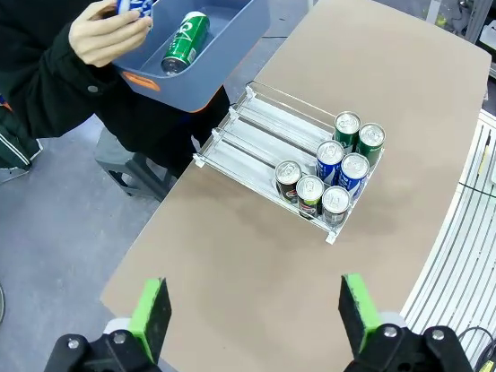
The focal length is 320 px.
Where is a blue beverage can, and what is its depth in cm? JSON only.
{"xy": [330, 151], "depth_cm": 58.8}
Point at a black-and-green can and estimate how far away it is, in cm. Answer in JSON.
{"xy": [372, 134], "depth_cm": 58.7}
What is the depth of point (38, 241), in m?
1.786
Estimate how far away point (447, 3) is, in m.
2.008
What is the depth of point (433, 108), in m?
0.736
